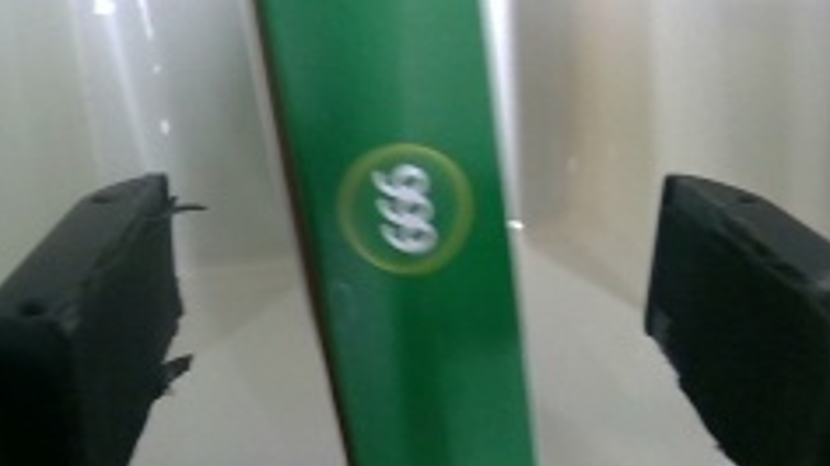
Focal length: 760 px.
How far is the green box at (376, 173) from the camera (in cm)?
9.8
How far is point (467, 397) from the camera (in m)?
0.10
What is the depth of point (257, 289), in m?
0.25
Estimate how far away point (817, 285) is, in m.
0.07
